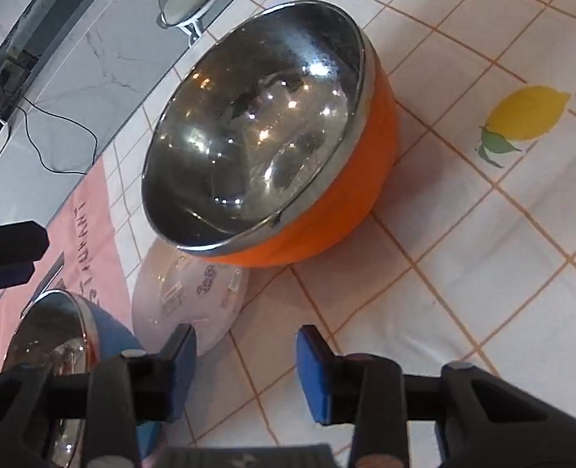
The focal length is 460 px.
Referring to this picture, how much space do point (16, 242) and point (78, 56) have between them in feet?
4.189

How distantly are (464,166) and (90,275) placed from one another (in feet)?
0.996

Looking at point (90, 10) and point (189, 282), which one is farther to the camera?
point (90, 10)

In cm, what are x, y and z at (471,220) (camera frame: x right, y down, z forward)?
(7.7, -0.5, 18.2)

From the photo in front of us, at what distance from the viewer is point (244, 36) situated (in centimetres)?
21.3

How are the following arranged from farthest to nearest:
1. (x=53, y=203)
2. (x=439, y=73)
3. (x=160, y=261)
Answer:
(x=53, y=203), (x=160, y=261), (x=439, y=73)

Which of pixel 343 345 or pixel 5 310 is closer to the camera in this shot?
pixel 343 345

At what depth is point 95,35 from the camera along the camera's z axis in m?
1.200

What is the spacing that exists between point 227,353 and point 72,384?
0.521ft

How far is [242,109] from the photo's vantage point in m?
0.223

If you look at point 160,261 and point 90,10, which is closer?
point 160,261

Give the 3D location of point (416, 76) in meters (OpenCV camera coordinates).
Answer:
(0.069, -0.083, 0.227)

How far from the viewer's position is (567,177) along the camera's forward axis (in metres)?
0.160

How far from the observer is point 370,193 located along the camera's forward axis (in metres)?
0.175

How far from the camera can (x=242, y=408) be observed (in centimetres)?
21.5

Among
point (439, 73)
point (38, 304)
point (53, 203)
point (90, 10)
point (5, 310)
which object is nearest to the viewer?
point (439, 73)

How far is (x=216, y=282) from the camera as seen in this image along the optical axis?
0.843 feet

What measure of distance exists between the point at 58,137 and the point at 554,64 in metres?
1.487

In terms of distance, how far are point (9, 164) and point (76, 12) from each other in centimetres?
57.7

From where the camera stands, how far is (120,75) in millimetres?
1318

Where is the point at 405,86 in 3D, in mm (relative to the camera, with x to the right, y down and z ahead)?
(63, -78, 230)

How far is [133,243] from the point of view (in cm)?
33.5

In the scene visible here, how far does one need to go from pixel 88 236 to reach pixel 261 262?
0.270 metres
